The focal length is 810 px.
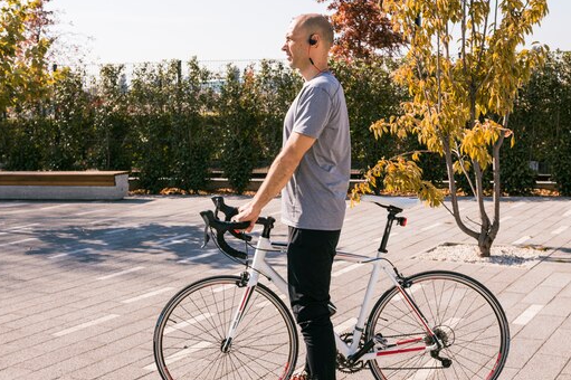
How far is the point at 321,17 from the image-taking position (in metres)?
3.88

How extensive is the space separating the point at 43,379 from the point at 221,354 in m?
1.31

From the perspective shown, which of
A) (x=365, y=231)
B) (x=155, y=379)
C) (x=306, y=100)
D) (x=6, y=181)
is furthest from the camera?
(x=6, y=181)

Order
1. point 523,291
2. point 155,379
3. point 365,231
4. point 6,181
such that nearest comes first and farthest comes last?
point 155,379, point 523,291, point 365,231, point 6,181

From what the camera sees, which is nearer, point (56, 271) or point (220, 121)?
point (56, 271)

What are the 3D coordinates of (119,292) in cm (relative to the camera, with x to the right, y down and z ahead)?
(-157, 96, 764)

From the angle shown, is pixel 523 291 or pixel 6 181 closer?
pixel 523 291

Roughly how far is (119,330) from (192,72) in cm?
1219

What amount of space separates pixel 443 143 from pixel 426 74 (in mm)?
1523

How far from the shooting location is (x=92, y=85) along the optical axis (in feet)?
61.3

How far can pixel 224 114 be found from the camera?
57.2ft

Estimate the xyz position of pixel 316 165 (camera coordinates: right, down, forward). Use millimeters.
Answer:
(149, -115, 3877)

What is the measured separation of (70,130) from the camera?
1842 cm

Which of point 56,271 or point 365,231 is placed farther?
point 365,231

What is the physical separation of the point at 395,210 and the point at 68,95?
599 inches

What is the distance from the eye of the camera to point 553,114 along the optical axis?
15894mm

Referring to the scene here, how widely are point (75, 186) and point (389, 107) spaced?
661 centimetres

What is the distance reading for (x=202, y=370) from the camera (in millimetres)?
4575

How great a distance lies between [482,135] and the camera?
812 centimetres

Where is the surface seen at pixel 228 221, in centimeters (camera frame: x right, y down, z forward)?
(-28, 16, 400)

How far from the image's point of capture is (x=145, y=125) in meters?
18.1

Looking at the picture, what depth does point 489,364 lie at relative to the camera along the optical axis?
14.6 ft

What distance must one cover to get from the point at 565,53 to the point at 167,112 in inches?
332
